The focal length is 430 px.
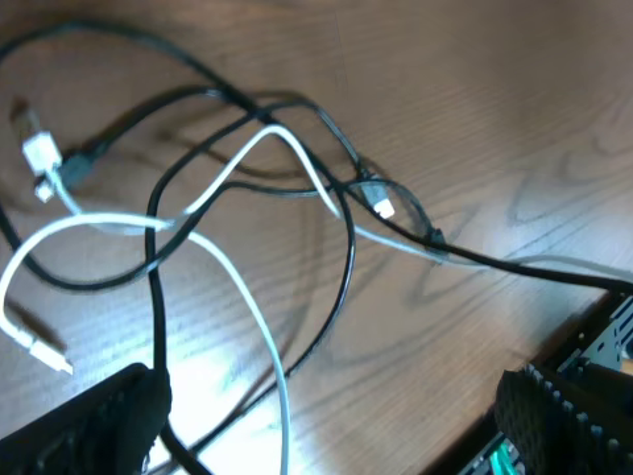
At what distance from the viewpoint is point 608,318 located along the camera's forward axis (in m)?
0.49

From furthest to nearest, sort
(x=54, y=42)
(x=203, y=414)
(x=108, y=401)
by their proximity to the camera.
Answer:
(x=203, y=414)
(x=54, y=42)
(x=108, y=401)

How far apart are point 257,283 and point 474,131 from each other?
232 millimetres

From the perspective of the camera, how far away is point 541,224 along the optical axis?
0.43 metres

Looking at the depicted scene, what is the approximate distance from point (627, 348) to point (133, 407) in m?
0.62

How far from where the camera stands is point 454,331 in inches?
14.84

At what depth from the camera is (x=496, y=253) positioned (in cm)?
39.9

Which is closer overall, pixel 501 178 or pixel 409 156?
pixel 409 156

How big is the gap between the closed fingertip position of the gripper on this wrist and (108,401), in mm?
45

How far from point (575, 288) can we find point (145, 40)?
0.50 metres

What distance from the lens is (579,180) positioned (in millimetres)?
466

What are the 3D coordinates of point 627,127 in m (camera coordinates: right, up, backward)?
(0.391, 0.139, -0.515)

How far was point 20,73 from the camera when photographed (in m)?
0.20

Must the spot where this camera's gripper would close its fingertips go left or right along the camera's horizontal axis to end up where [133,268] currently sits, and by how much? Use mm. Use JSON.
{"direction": "left", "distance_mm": 102}

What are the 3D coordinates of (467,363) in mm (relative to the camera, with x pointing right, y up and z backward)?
(141, -117, -391)

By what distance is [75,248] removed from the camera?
0.22 m

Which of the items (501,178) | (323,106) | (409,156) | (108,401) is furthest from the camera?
(501,178)

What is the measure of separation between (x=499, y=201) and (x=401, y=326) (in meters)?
0.16

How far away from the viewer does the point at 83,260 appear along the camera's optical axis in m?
0.22

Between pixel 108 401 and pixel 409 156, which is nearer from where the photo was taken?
pixel 108 401

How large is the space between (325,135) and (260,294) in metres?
0.11

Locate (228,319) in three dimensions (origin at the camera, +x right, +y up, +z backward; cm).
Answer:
(-5.3, -5.1, -26.7)

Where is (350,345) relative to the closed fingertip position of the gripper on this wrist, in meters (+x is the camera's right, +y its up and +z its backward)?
(0.021, -0.046, -0.222)

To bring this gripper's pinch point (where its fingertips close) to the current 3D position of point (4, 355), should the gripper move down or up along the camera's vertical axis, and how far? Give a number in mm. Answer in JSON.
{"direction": "down", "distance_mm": 22}

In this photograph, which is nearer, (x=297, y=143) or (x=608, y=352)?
(x=297, y=143)

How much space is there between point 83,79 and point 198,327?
145mm

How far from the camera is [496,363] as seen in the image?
415mm
